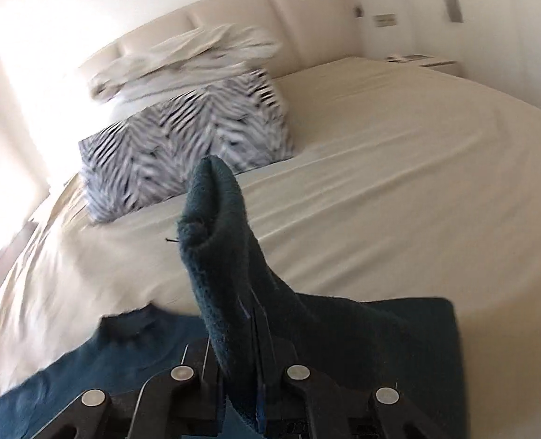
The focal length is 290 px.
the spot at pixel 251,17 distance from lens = 125 cm
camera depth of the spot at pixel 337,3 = 122 cm
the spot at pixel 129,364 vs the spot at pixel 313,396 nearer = The spot at pixel 313,396
